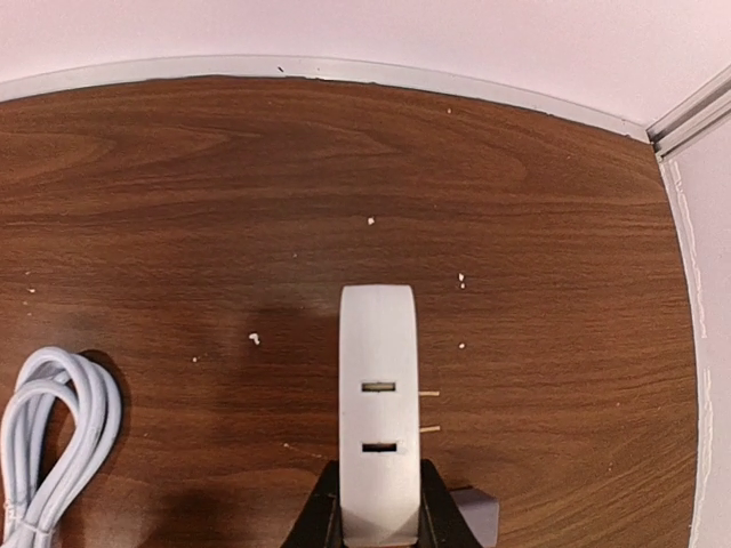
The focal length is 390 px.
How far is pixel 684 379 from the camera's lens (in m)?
0.227

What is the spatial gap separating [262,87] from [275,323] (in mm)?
145

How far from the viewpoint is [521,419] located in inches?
7.70

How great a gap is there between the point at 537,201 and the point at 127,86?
28.0 cm

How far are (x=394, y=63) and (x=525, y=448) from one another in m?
0.259

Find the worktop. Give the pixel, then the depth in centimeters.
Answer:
(173, 206), 18.8 centimeters

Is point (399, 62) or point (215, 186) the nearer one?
point (215, 186)

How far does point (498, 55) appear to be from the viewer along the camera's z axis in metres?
0.232

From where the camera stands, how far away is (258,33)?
207 millimetres

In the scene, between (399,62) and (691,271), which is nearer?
(399,62)

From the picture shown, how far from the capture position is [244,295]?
18.5 centimetres

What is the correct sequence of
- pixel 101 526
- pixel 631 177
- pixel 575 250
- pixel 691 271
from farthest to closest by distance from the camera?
pixel 691 271, pixel 631 177, pixel 575 250, pixel 101 526

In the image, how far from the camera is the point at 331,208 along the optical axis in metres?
0.204

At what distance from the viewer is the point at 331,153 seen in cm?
21.2

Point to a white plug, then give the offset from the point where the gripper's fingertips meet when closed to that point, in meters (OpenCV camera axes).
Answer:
[379,424], offset (0.000, -0.024, -0.017)

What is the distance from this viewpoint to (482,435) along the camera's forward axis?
18.9cm

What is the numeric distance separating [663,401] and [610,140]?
210 millimetres

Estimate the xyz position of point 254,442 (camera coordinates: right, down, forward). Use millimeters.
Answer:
(-56, 82, 168)

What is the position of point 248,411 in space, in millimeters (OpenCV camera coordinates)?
(-59, 67, 171)
